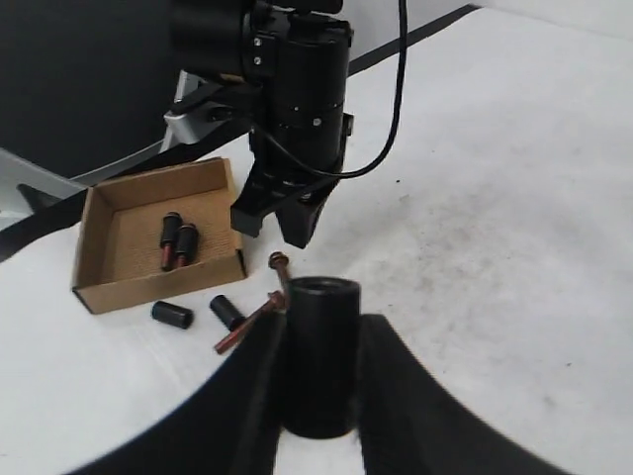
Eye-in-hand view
What's the depth to the upright sleeve @ (321,376)?
a: 269 millimetres
b: 425 millimetres
c: 170 millimetres
d: 108 millimetres
Answer: d
camera to the spot at pixel (114,223) distance pls
a: 554 millimetres
b: 2578 millimetres
c: 1195 millimetres
d: 257 millimetres
Answer: a
Give me the range from the camera to the spot at pixel (83,99).
a: 397 millimetres
b: 839 millimetres
Answer: b
Which one is more in the foreground, the spot at pixel (335,221) or the spot at pixel (523,336)?
a: the spot at pixel (335,221)
b: the spot at pixel (523,336)
Answer: b
I'd like to know which is nearer the camera: the spot at pixel (86,334) or the spot at pixel (433,27).
a: the spot at pixel (433,27)
b: the spot at pixel (86,334)
Answer: b
please estimate depth for the spot at pixel (254,268)
a: 479 millimetres
b: 248 millimetres
Answer: a
